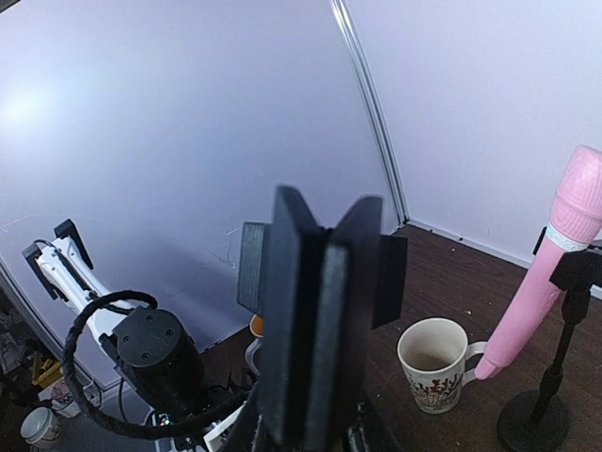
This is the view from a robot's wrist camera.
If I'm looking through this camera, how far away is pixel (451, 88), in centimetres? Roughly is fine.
It's roughly 59 centimetres from the lens.

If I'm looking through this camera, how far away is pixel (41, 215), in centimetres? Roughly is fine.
It's roughly 52 centimetres from the lens.

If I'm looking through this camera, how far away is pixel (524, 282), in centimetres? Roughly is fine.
It's roughly 21 centimetres from the lens.

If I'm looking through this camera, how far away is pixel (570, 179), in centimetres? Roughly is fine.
It's roughly 16 centimetres from the lens.

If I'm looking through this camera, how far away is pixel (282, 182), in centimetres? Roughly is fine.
It's roughly 77 centimetres from the lens.

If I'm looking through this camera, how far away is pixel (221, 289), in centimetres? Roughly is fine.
It's roughly 76 centimetres from the lens.

